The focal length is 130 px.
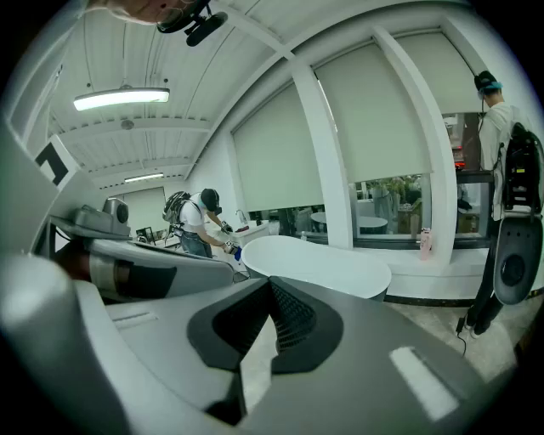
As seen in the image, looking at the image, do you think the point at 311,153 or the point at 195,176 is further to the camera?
the point at 195,176

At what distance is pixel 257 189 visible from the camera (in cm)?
207.2

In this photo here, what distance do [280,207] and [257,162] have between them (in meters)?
0.814

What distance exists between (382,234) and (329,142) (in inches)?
45.62

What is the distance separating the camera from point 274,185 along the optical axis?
1785 millimetres

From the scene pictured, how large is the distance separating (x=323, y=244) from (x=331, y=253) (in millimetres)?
429

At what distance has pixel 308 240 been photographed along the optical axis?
173.7 cm

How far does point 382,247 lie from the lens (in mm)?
1054

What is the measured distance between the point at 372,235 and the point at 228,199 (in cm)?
244.6

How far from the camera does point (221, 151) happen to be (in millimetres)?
2352

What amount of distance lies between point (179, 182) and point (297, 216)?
200.99 inches

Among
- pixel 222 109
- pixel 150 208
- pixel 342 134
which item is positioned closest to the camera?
pixel 342 134

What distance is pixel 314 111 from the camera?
1.018 metres

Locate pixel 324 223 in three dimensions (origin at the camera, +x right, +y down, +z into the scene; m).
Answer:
(0.845, 0.121, 1.934)

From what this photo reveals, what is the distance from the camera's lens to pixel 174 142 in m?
2.428

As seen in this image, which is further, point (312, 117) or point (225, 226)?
point (225, 226)

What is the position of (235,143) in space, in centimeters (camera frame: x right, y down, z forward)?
(-69.1, -140.4, 225.7)

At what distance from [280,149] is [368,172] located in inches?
42.83

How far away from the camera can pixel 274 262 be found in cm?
141.4

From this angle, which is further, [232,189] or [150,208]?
[150,208]

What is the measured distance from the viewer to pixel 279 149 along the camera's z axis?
5.196ft

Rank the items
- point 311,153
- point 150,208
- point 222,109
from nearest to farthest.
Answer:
point 311,153, point 222,109, point 150,208

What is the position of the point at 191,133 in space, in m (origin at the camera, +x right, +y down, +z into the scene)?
(-1.796, -1.859, 2.363)
